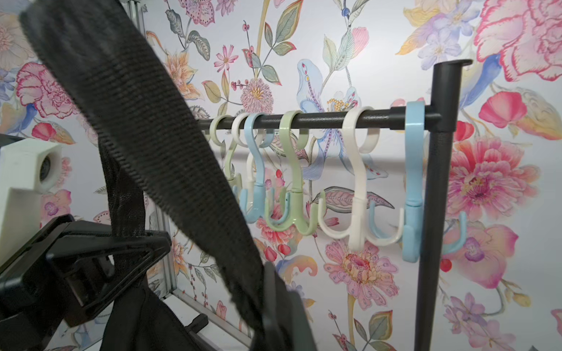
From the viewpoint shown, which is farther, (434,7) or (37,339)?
(434,7)

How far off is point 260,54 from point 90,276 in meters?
0.498

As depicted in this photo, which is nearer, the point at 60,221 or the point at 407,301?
the point at 60,221

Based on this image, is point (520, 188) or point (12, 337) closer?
point (12, 337)

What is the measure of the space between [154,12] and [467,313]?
1041mm

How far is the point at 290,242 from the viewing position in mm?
592

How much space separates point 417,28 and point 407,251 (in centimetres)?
32.7

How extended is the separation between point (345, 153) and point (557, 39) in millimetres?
299

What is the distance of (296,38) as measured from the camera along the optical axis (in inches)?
19.35

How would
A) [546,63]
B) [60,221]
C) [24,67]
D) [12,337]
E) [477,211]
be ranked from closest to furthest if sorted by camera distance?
[12,337] → [60,221] → [546,63] → [477,211] → [24,67]

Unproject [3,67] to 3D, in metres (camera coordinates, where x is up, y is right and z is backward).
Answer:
(0.242, -0.668, -0.575)

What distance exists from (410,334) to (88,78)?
583mm

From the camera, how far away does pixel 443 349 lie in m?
0.435

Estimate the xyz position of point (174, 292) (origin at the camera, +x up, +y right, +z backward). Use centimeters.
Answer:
(-41.1, -40.2, -92.8)

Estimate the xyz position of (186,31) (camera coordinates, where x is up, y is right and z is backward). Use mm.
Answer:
(381, -269, -681)

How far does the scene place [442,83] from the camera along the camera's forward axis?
0.186 m

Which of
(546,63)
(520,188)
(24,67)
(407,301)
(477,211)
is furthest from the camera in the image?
(24,67)

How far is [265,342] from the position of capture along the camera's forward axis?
0.229ft

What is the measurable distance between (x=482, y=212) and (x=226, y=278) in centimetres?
42.5

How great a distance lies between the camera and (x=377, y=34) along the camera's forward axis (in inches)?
15.89

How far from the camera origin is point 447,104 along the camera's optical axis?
0.186m

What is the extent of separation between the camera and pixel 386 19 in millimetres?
391

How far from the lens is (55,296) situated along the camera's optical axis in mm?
184
